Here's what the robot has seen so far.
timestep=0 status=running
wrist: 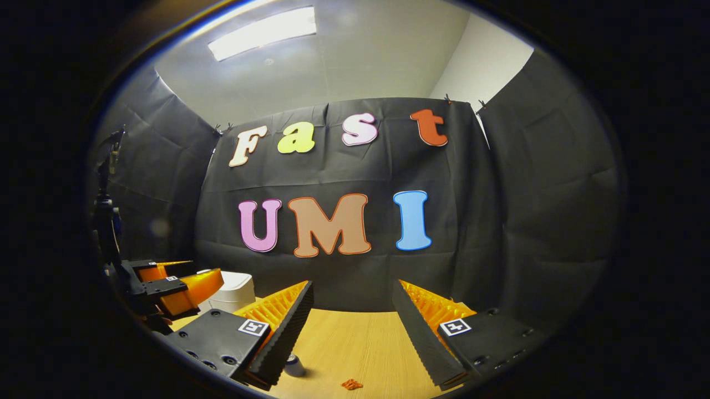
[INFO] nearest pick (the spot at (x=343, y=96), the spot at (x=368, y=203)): The spot at (x=368, y=203).
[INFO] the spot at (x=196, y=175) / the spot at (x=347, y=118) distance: 125.6 cm.
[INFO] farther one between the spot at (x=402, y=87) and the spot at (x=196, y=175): The spot at (x=402, y=87).
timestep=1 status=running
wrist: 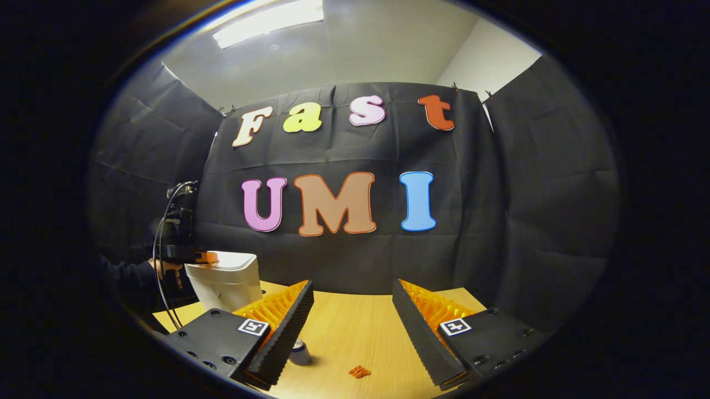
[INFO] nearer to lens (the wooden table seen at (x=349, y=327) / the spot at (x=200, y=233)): The wooden table seen at (x=349, y=327).
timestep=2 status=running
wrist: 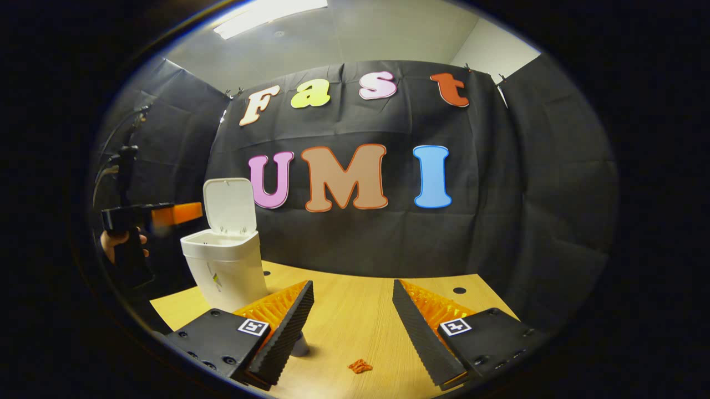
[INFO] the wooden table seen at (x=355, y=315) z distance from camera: 47.6 cm.
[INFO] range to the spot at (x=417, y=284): 65.3 cm.
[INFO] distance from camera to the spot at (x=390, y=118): 68.1 cm.
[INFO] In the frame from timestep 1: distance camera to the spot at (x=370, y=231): 77.5 cm.
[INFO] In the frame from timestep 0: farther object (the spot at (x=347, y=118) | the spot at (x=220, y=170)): The spot at (x=220, y=170).
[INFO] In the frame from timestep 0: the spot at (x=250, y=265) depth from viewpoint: 85.4 cm.
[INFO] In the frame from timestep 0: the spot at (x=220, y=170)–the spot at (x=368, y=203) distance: 110.6 cm.
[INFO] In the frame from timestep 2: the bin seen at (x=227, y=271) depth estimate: 33.5 cm.
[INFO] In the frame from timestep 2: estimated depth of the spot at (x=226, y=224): 48.6 cm.
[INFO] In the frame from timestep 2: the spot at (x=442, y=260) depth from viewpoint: 67.9 cm.
